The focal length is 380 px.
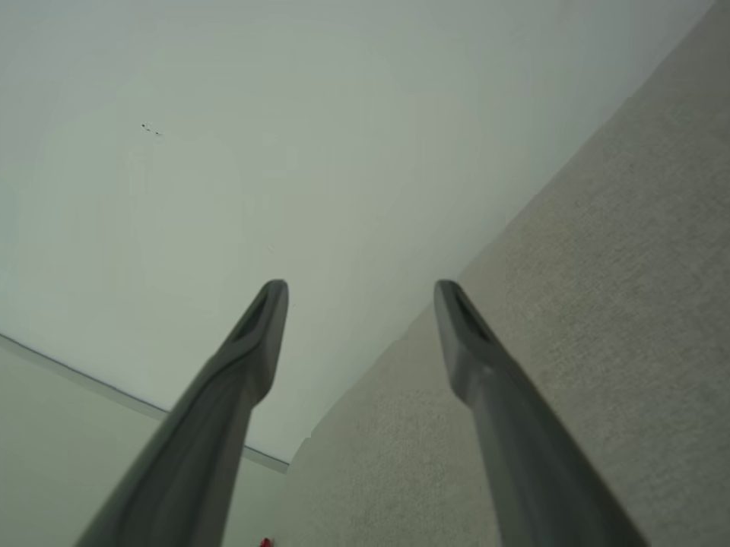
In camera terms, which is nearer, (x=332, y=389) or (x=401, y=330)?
(x=401, y=330)

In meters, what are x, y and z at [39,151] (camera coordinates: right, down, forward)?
(-0.609, -0.228, 0.657)

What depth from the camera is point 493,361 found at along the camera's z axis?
0.078 metres

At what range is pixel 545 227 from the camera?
34.9 centimetres

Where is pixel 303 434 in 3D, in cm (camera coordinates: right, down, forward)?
(-17.3, 45.1, 103.4)

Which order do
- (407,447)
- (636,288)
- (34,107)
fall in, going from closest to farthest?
(636,288)
(407,447)
(34,107)

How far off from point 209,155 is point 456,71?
0.412 m

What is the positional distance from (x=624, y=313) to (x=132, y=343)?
1.038m

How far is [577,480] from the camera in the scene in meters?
0.056

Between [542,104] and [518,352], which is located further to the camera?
[542,104]

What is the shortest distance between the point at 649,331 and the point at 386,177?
0.447 m

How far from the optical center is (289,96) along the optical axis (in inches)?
21.50

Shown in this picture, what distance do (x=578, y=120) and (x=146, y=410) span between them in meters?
1.258

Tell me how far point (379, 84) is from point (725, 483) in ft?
1.739

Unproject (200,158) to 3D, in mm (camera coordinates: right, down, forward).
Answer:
(-281, -197, 622)

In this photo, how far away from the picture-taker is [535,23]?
1.485ft

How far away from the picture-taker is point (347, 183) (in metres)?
0.608

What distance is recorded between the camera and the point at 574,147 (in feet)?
1.714

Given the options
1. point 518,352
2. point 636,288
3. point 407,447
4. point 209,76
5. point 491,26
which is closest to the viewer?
point 636,288

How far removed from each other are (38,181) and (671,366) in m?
0.971

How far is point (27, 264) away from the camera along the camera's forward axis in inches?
32.39

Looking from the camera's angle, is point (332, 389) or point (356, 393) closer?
point (356, 393)

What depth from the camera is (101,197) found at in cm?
69.4
